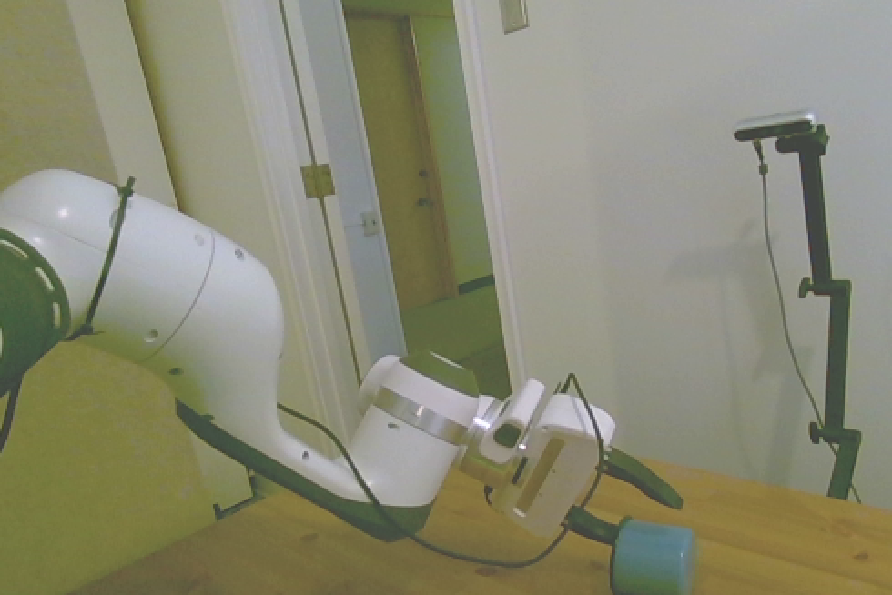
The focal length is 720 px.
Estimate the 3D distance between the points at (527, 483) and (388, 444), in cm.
19.1
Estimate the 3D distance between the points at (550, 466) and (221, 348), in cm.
36.2
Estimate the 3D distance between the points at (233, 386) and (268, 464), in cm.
8.0
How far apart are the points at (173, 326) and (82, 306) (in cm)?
5.4
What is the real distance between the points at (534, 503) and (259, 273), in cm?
40.4
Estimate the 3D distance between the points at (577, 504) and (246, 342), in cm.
42.7
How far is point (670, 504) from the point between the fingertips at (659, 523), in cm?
4.8
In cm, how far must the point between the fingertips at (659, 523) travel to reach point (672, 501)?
4.9
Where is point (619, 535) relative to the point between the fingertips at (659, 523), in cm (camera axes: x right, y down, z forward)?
-4.1, 2.0, 2.1
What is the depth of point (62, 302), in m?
0.416
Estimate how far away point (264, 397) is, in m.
0.540
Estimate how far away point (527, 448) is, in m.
0.726
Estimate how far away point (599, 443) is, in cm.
70.3
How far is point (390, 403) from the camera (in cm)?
65.4
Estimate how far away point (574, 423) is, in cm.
69.9
